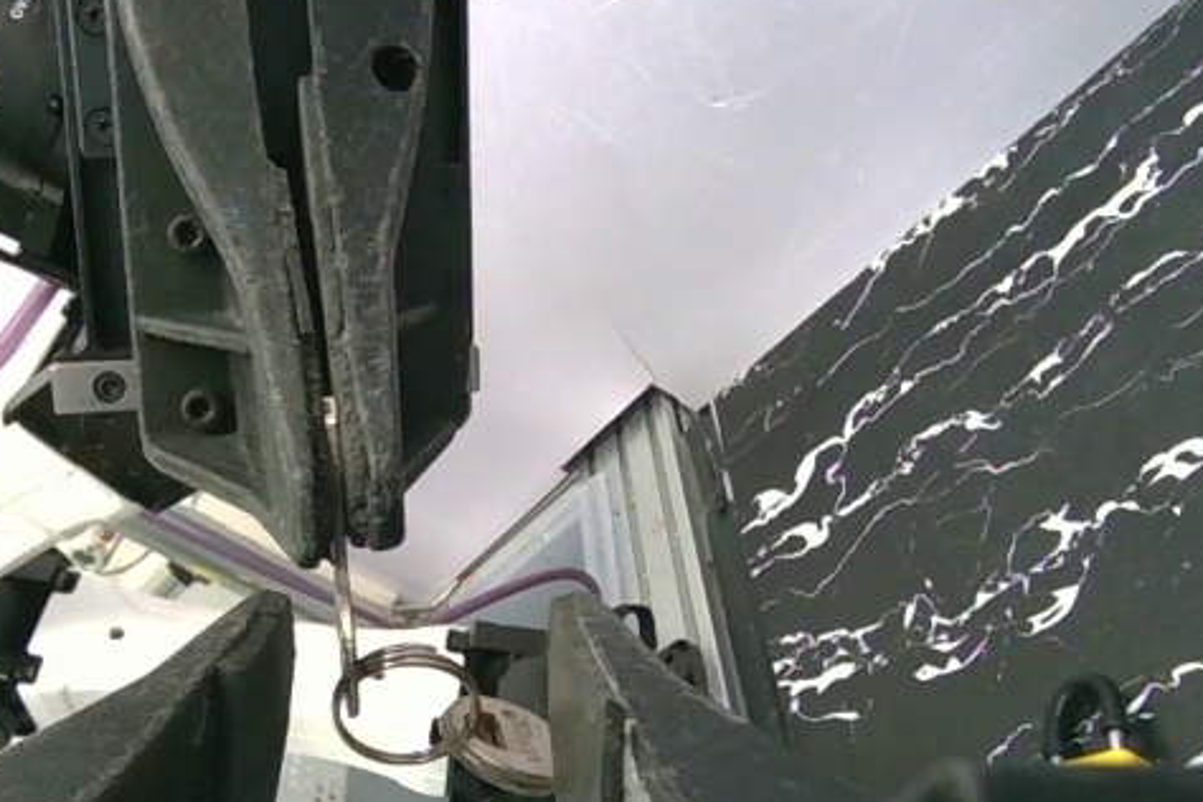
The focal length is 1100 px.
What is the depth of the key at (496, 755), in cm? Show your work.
Real size ~ 3.7 cm
Opposite edges: (496, 699), (496, 788)
Apparent size = 788 - 699 = 89 px
Distance = focal length * real size / apparent size = 1100 * 3.7 / 89 = 45.7 cm
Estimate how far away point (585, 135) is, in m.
0.653
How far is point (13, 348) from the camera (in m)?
0.382
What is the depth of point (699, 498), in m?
0.686
